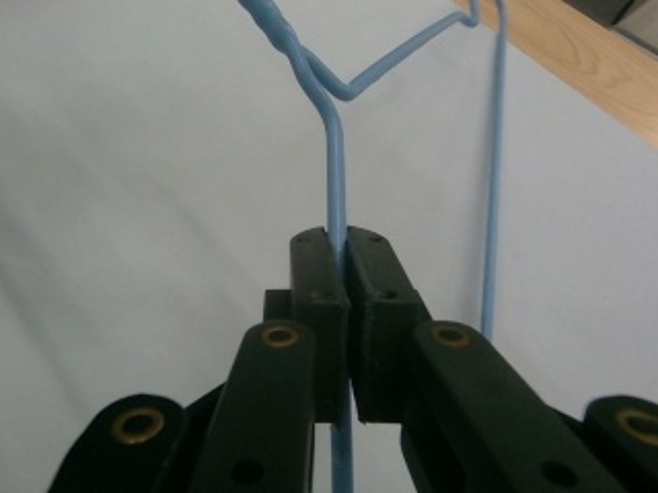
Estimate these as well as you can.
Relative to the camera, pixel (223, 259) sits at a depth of 18 centimetres.
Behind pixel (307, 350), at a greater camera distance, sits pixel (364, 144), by 15 centimetres.
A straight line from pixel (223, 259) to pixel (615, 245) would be 17 centimetres long.
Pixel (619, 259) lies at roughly 20 centimetres from the camera.
